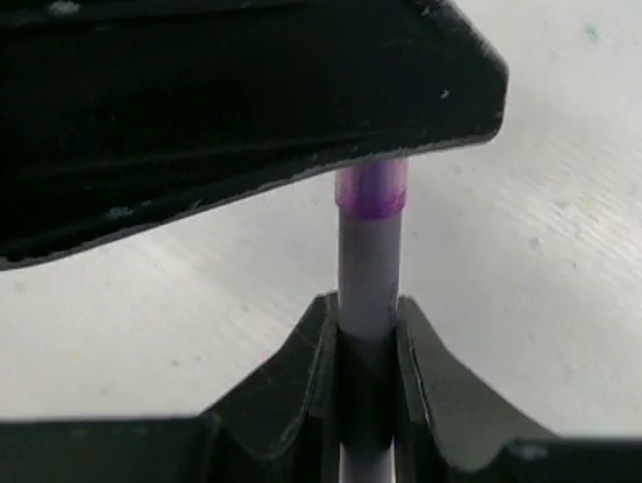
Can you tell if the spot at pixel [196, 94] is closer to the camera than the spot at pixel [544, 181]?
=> yes
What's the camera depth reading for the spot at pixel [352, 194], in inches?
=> 3.8 in
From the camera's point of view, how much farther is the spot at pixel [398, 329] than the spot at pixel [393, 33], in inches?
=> 1.5 in
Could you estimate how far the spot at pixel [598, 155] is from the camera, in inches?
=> 9.6 in
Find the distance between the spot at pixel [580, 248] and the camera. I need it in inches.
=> 9.6 in
